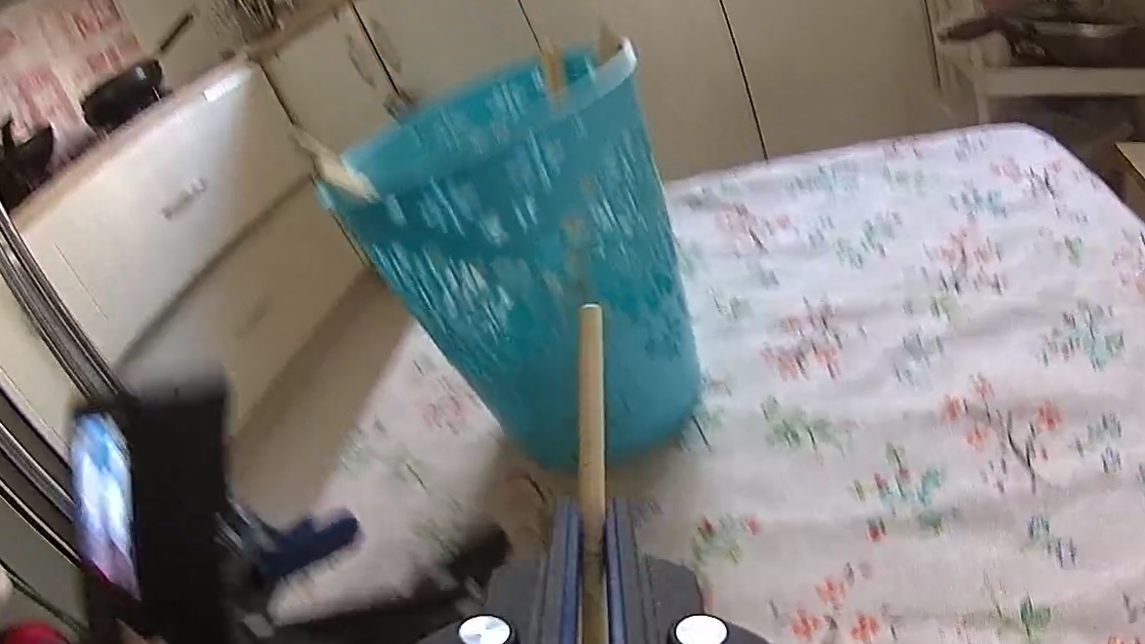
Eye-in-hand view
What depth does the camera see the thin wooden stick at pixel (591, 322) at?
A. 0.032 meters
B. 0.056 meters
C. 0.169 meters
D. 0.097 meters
C.

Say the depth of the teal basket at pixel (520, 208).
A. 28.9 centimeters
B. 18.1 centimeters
B.

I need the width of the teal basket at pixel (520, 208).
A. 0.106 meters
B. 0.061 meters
A.

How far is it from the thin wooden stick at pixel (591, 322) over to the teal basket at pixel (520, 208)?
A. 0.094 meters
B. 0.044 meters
B.

